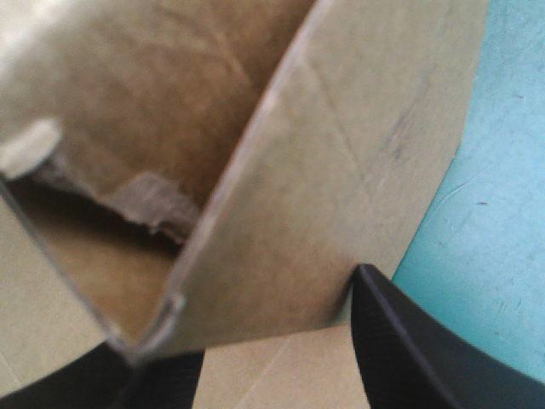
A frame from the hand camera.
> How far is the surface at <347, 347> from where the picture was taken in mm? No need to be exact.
212 mm
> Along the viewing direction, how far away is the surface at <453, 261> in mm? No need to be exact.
204 mm
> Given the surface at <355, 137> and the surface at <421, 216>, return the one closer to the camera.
the surface at <355, 137>
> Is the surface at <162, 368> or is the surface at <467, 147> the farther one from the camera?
the surface at <467, 147>
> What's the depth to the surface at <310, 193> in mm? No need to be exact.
83 mm
